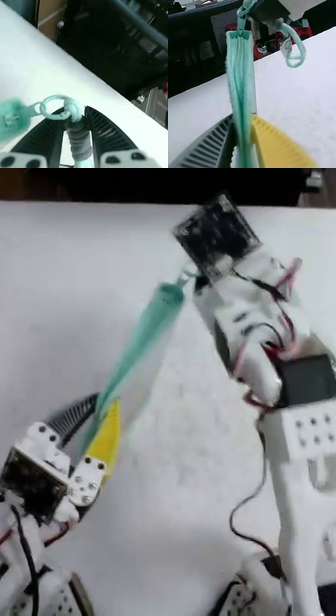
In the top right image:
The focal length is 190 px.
Operator: Could you estimate how far the pouch at <241, 101> is from the camera?
[A] 15 cm [B] 8 cm
Robot: [A] 15 cm
Operator: The spot at <194, 32> — depth?
[A] 113 cm [B] 56 cm
Robot: [B] 56 cm
Operator: depth of the spot at <199, 5> relative to the spot at <192, 107>, how much more
[A] 218 cm [B] 59 cm [C] 419 cm [D] 113 cm
Robot: [D] 113 cm
Operator: Guess how far the spot at <287, 100> is from the lens.
[A] 26 cm [B] 41 cm
Robot: [B] 41 cm
